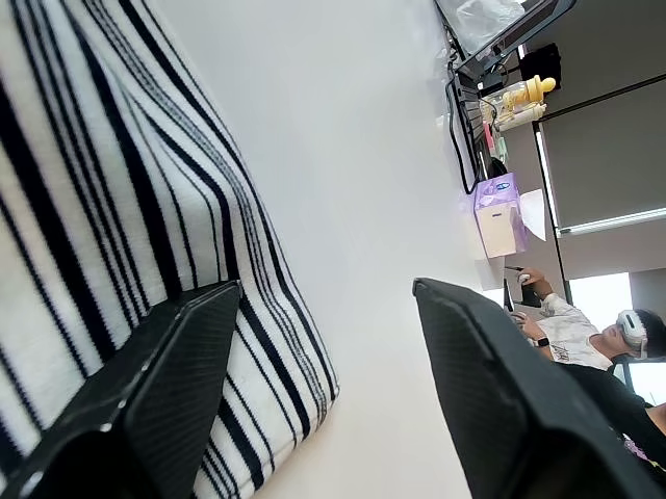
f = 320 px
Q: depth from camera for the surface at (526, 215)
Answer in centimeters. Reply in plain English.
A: About 53.5 centimetres.
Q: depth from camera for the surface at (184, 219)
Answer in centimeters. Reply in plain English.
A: About 8.7 centimetres.
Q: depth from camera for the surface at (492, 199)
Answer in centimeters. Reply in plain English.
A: About 53.0 centimetres.
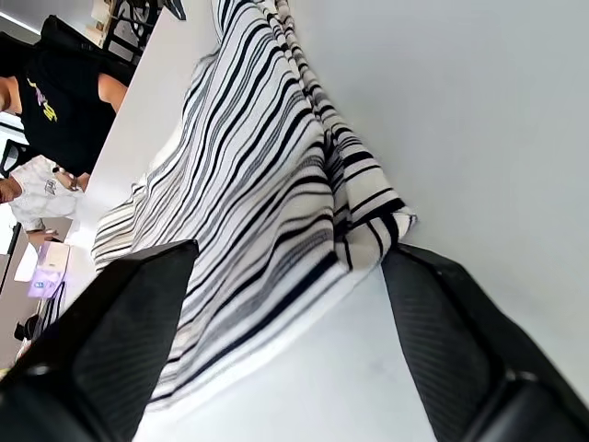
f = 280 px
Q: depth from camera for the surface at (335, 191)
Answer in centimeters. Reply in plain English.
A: About 10.3 centimetres.
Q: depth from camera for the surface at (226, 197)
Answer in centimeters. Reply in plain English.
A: About 17.9 centimetres.
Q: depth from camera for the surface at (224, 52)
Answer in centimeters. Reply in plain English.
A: About 20.7 centimetres.
